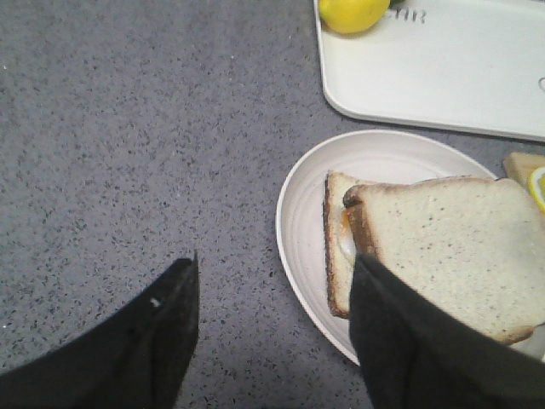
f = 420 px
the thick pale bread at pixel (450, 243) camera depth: 27 cm.
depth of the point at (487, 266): 27 cm.
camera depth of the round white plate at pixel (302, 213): 30 cm.
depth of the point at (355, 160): 34 cm.
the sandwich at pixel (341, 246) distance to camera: 28 cm.
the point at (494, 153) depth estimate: 39 cm.
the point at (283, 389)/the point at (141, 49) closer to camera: The point at (283, 389).
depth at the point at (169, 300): 9 cm.
